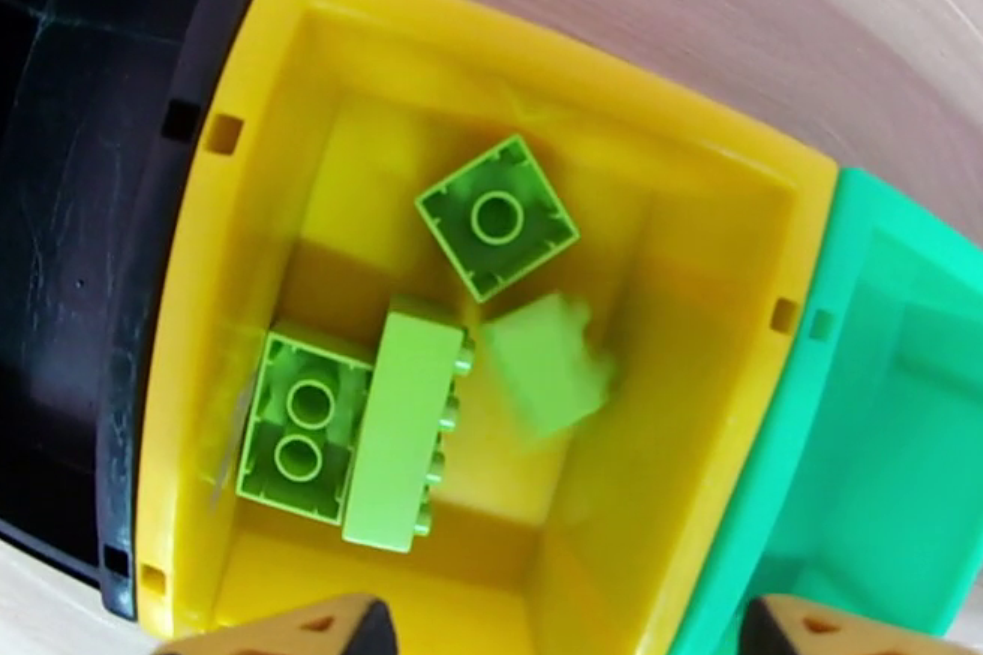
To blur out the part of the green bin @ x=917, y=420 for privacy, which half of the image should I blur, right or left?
right
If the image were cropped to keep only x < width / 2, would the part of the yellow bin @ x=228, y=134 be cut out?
no
